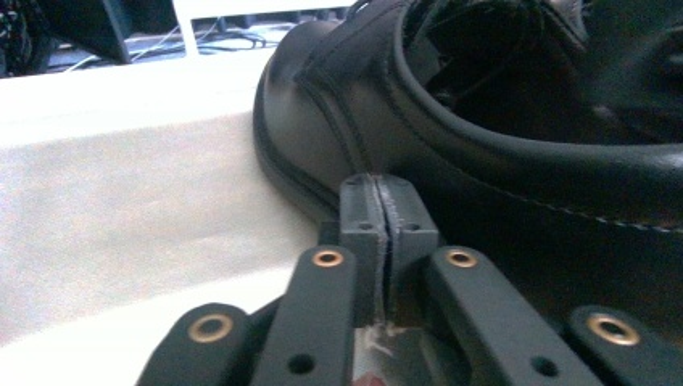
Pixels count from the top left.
(1) Let me know the depth of the point at (658, 206). (Unit: centimeters)
Solution: 6.6
(2) how far away is the point at (522, 232) from the camera in this shot
(Unit: centimeters)
Solution: 8.1
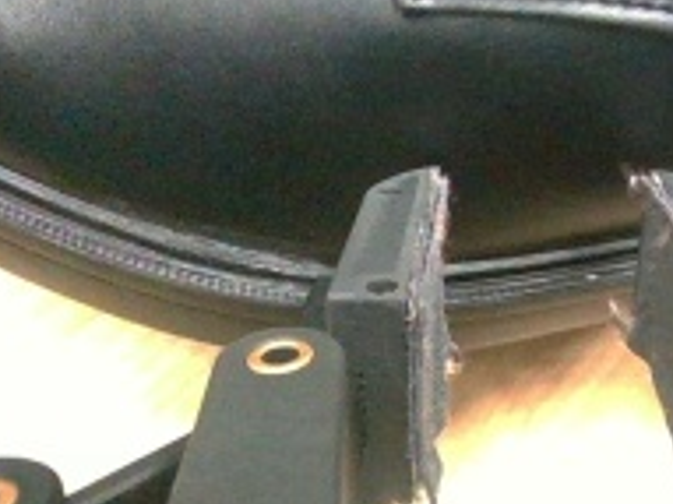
(3) Let me know the depth of the point at (385, 368). (Unit: centimeters)
Solution: 7.4
(4) how far away is the point at (403, 230) from the camera in this shot
(Unit: centimeters)
Solution: 8.8
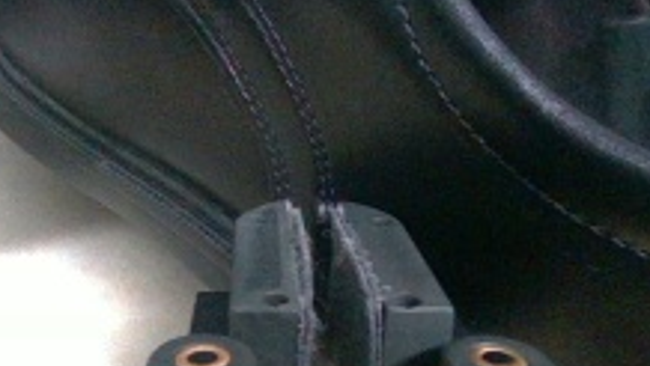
(5) Let me know the depth of the point at (341, 75). (Unit: centimeters)
Solution: 9.7
(6) how far away is the point at (180, 31) from the camera in this shot
(Unit: centimeters)
Solution: 11.0
